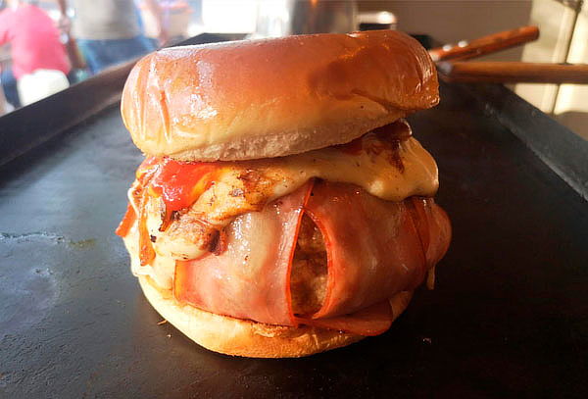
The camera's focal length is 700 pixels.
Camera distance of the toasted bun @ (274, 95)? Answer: It's roughly 22.0 cm from the lens.
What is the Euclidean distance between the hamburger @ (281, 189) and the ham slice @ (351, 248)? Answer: Best guess: 3.2 cm.
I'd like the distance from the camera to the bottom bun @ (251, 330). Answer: The depth is 25.1 cm.
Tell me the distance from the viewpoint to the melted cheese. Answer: It's 23.7 cm away.
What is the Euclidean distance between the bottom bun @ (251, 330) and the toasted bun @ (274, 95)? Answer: Best guess: 8.7 cm.
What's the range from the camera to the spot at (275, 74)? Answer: The camera is 22.2 cm from the spot at (275, 74).
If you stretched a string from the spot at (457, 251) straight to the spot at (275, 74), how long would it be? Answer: About 14.3 cm.
